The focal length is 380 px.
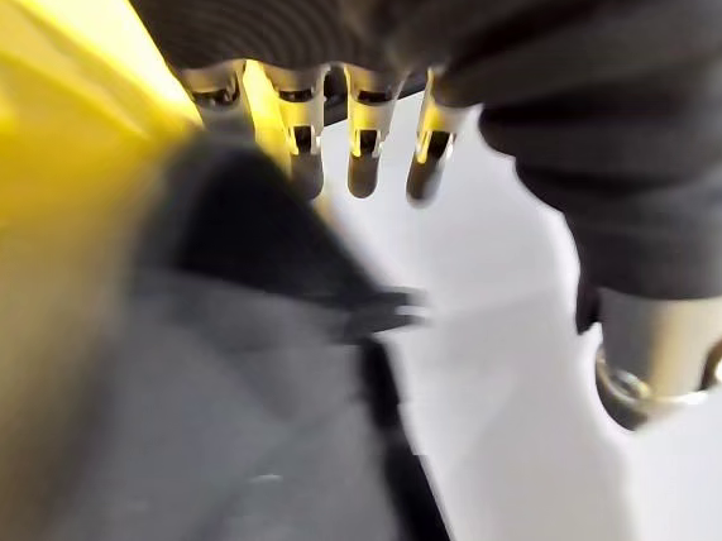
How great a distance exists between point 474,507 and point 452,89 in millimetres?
650

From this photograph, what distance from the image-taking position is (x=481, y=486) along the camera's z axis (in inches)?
22.34

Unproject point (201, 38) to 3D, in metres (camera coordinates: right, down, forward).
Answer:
(-0.028, -0.041, 0.069)

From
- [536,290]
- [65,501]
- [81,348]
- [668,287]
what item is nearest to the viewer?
[65,501]

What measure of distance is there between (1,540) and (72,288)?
7.9 centimetres

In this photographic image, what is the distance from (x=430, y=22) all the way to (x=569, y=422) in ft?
2.190

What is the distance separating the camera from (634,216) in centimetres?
6.3

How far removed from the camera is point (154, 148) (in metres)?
0.134

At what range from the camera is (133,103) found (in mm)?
138

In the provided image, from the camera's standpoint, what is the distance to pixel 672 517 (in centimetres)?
54.6

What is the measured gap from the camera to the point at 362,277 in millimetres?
149

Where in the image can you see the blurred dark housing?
[254, 235]

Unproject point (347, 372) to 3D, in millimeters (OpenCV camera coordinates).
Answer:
(-5, 35, 132)

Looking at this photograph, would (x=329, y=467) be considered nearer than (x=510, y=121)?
No

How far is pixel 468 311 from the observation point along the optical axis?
616mm

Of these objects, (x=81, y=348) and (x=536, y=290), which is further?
(x=536, y=290)

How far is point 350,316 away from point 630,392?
0.299ft

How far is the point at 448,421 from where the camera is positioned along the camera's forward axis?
1.924 ft
